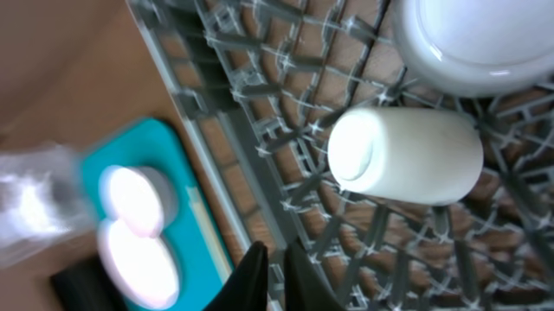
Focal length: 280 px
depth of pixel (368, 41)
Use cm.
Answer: approx. 24.9 cm
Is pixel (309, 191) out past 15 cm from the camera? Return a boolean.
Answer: true
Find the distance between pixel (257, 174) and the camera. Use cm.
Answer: approx. 30.2 cm
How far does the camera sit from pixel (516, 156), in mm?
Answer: approx. 222 mm
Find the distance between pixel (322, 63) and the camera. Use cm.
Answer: approx. 28.2 cm
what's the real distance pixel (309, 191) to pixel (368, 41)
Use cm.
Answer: approx. 14.7 cm
